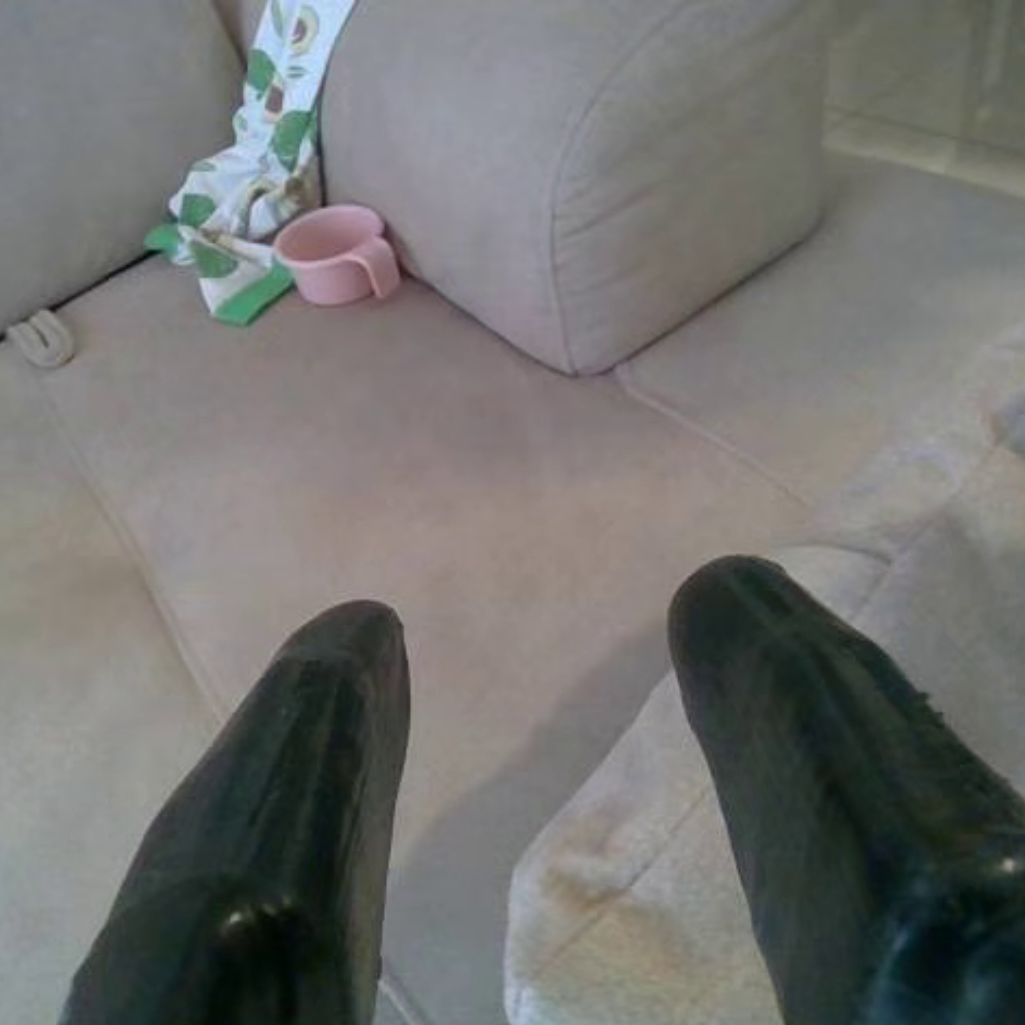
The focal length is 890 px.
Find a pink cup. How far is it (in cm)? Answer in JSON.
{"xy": [337, 255], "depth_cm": 58.1}
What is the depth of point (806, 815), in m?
0.07
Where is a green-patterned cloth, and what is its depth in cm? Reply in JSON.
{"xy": [242, 194], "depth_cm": 68.0}
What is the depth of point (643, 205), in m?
0.46
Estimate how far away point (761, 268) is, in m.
0.54
